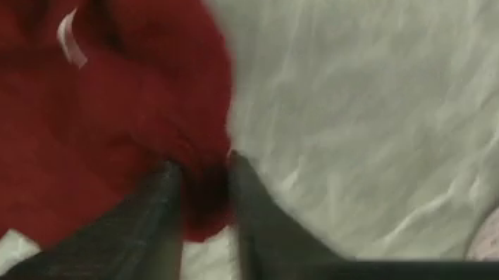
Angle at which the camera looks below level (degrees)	74°
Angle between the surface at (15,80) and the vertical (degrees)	83°
